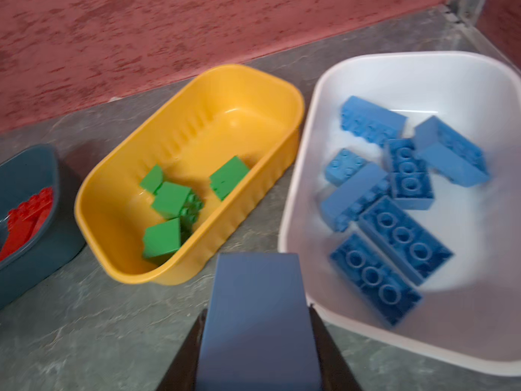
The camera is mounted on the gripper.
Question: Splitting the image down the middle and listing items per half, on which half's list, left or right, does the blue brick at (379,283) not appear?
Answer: Left

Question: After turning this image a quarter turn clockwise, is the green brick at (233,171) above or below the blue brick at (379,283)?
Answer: Above

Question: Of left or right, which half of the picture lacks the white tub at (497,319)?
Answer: Left

